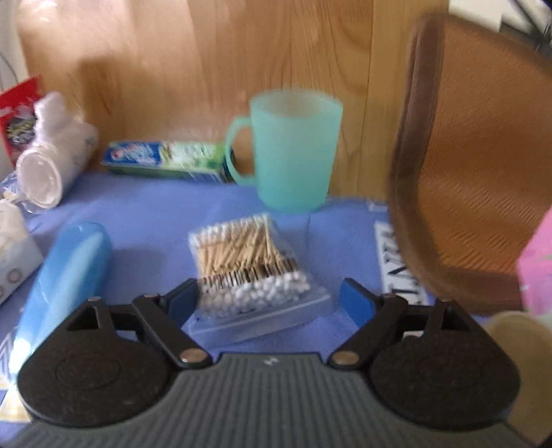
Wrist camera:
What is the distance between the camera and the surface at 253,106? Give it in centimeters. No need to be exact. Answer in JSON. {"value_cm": 21}
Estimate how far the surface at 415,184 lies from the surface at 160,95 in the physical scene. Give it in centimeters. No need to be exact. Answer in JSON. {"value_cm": 36}
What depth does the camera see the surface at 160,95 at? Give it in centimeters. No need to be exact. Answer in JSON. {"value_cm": 32}
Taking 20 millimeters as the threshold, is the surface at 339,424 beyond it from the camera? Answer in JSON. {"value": true}
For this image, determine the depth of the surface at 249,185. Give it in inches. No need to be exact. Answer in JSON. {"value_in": 11}
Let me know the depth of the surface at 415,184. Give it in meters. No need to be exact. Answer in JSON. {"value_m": 0.26}
